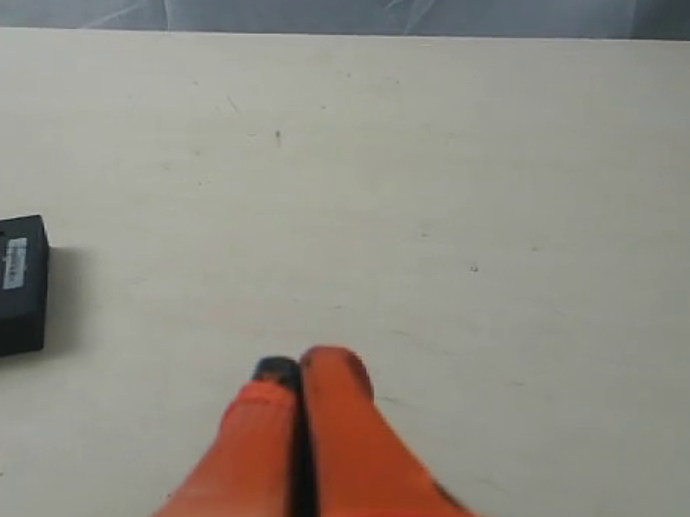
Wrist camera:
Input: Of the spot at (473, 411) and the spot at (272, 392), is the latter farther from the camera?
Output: no
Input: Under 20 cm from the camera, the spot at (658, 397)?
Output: no
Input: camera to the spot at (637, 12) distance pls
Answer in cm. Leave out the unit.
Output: 74.0
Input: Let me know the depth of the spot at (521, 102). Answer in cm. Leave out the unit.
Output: 57.0
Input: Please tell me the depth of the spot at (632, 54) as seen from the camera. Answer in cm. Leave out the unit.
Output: 63.8
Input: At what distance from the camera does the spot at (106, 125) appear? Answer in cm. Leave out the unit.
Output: 53.9
